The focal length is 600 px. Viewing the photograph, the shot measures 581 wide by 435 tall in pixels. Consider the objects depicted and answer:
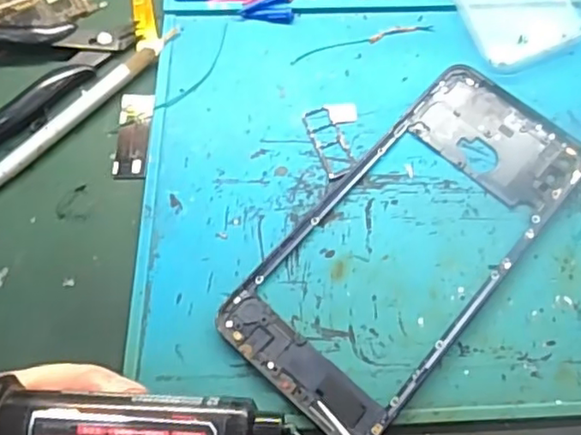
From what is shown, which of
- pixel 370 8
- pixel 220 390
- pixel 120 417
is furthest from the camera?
pixel 370 8

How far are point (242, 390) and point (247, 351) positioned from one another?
0.016 meters

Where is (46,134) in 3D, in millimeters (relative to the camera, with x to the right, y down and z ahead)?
(-115, -41, 306)

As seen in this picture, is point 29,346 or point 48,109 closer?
point 29,346

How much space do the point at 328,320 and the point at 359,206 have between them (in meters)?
0.055

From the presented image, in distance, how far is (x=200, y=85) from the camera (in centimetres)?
31.2

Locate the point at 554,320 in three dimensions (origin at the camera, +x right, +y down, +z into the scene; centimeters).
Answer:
(11.7, 4.5, 25.3)

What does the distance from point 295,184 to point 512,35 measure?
5.49 inches

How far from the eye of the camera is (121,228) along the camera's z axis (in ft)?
0.960

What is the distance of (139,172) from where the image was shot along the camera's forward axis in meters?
0.300

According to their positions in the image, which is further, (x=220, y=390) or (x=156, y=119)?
(x=156, y=119)

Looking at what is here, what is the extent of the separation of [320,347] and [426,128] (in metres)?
0.117

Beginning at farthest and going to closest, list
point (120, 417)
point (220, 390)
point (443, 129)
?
point (443, 129), point (220, 390), point (120, 417)

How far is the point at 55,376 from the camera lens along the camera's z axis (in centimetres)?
22.1

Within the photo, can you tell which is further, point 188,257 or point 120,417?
point 188,257

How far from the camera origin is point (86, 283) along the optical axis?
0.940 feet

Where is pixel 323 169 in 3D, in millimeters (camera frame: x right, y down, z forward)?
(17, -23, 289)

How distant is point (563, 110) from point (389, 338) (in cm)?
14.4

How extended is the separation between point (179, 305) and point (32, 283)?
0.069 meters

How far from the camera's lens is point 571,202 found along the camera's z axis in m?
0.268

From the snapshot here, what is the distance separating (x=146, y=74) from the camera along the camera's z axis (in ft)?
1.033

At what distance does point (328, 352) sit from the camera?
26.0 cm

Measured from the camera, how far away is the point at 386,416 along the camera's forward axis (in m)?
0.245
